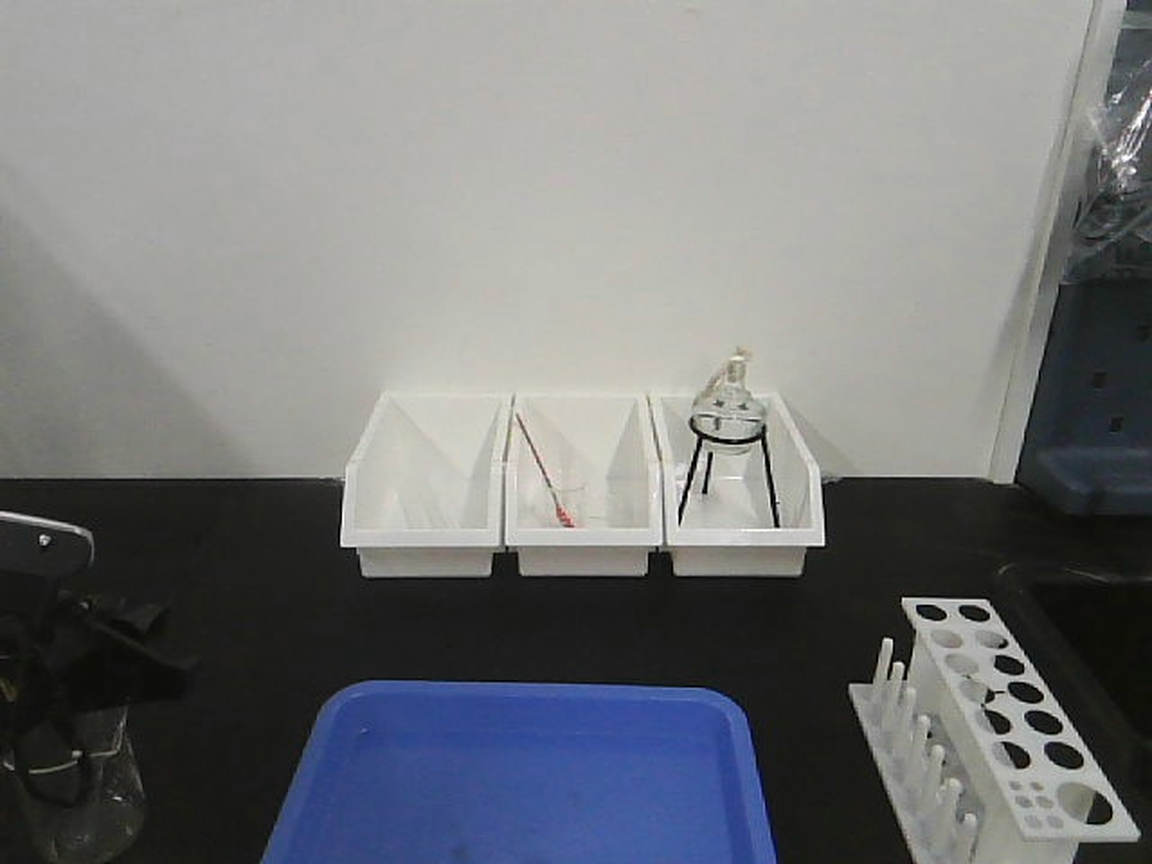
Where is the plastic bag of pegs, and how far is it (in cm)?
(1109, 229), 87.5 cm
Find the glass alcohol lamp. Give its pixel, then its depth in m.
(726, 413), 0.937 m
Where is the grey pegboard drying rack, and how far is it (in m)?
(1100, 328), 0.982 m
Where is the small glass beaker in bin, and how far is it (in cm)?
(569, 499), 101.5 cm
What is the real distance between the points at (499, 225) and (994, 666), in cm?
63.9
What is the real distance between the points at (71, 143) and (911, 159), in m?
0.885
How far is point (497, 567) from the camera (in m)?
0.895
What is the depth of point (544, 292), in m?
0.997
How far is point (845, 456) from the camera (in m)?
1.078
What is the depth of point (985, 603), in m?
0.708
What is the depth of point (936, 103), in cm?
91.8
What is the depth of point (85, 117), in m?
0.919
